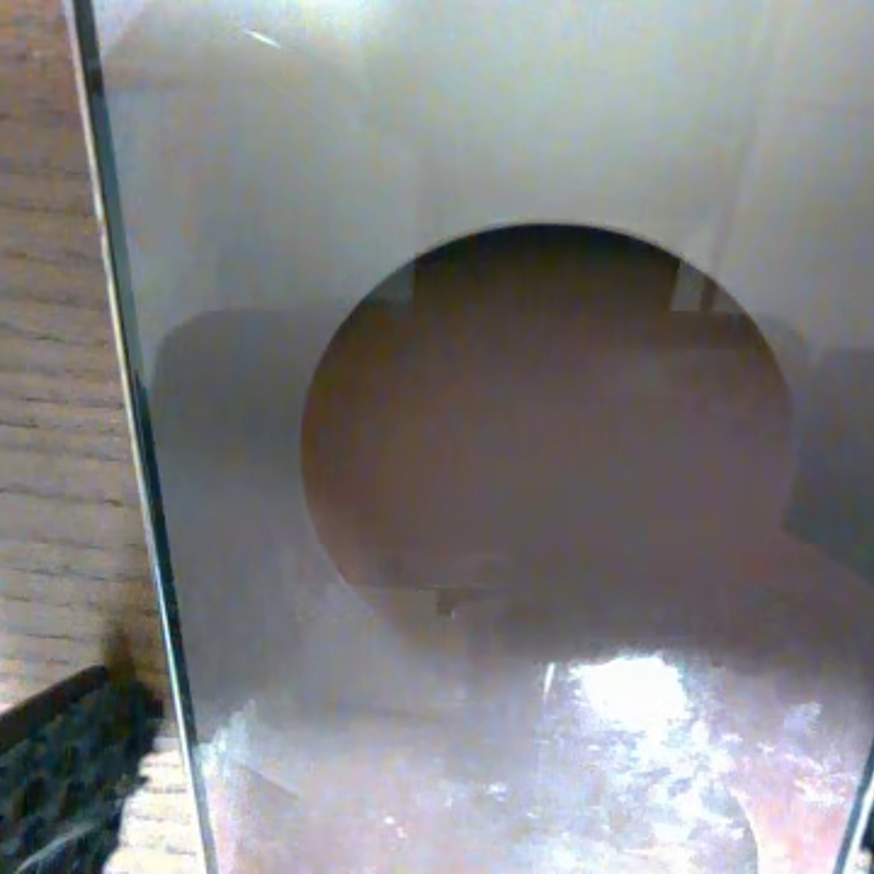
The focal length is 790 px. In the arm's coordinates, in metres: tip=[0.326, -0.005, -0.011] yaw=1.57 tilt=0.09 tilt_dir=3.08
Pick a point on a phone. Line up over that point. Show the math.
Phone: at (571, 263)
Spot straight below the gripper: (490, 717)
Offset right in the picture ≈ 0.006 m
Offset up in the picture ≈ 0.056 m
Picture right, in the arm's axes = (cos(yaw), sin(yaw)) = (cos(1.57), sin(1.57)) = (0.001, 1.000)
Picture up, in the arm's axes = (-sin(yaw), cos(yaw)) = (-1.000, 0.001)
Move = offset right · picture right + offset up · picture up = 0.006 · (0.001, 1.000) + 0.056 · (-1.000, 0.001) = (-0.056, 0.006) m
Goal = tip + move = (0.326, -0.005) + (-0.056, 0.006) = (0.270, 0.001) m
Distance to move = √((-0.056)² + 0.006²) = 0.056 m
Lined up to begin with (within 0.02 m)? 0.056 ≥ 0.02, so no
